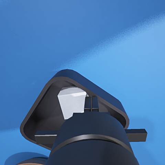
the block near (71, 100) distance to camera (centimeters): 15
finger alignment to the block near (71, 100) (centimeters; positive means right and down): (-3, 0)
